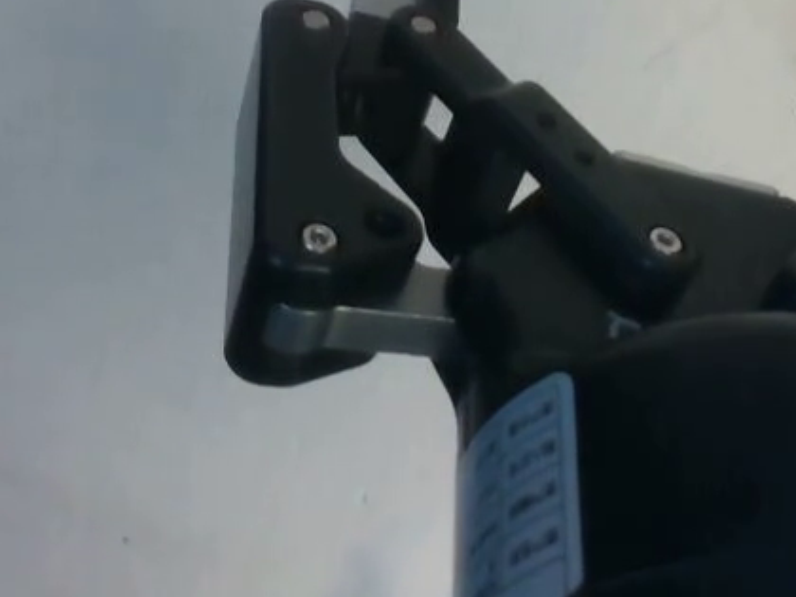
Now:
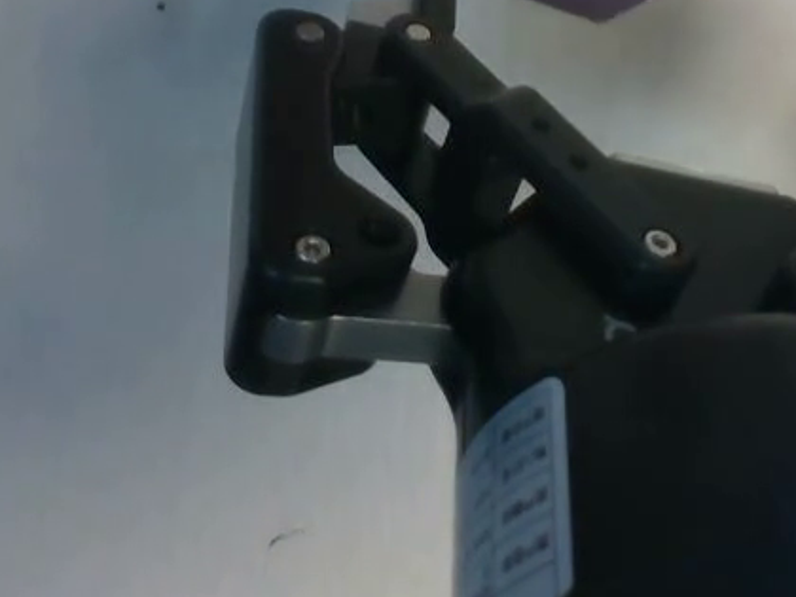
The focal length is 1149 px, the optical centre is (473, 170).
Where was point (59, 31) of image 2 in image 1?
out of view
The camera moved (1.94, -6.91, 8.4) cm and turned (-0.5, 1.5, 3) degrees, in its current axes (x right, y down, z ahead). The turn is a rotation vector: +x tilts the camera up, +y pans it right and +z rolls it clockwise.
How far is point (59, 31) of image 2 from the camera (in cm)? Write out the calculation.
In image 1: out of view, so can't triangulate
Depth by eye ≈ 28.7 cm
